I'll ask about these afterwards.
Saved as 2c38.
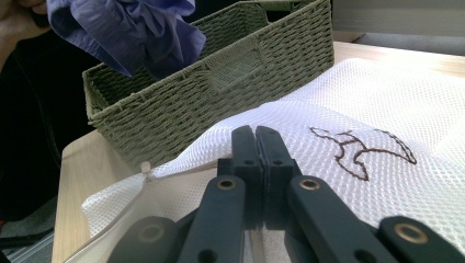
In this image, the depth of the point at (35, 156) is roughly 98.0 centimetres.
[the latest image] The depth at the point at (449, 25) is 108.0 centimetres.
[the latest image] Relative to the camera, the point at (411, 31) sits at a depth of 120.9 centimetres.
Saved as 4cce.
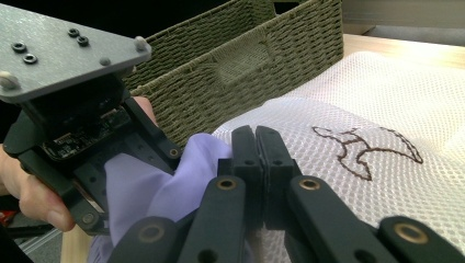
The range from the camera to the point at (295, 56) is 35.3 centimetres.
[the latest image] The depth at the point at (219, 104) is 32.9 centimetres.
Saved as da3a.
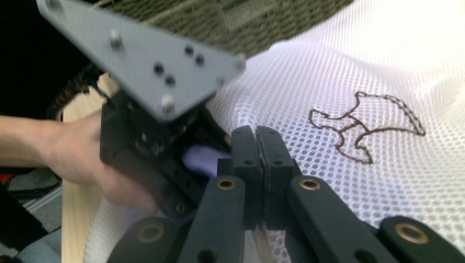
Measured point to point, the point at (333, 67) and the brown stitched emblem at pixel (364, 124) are 6.6 centimetres apart.
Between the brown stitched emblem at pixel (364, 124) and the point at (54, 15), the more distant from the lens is the brown stitched emblem at pixel (364, 124).
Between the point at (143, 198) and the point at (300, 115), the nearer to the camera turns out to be the point at (143, 198).
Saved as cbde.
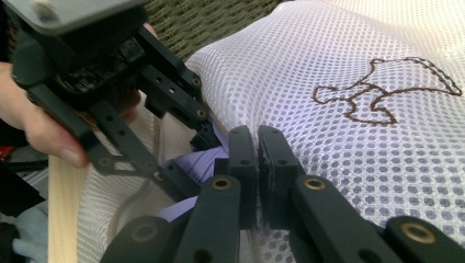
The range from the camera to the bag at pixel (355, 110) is 12.3 centimetres.
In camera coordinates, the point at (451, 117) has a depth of 10.7 centimetres.
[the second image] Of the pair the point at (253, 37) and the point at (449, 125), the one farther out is the point at (253, 37).
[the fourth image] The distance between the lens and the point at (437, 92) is 13.0 centimetres.
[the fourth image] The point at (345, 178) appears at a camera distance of 9.0 centimetres.
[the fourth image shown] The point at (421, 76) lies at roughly 14.7 centimetres from the camera.
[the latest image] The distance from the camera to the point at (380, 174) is 8.7 centimetres.
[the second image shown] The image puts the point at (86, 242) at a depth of 27.5 centimetres.
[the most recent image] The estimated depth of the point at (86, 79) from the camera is 12.7 centimetres.
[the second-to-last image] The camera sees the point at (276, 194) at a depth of 8.0 centimetres.
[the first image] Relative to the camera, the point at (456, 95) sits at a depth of 27.2 centimetres.
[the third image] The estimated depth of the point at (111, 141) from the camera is 13.9 centimetres.
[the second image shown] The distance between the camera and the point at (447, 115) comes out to 24.8 centimetres.
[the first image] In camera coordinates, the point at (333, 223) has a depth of 5.7 centimetres.
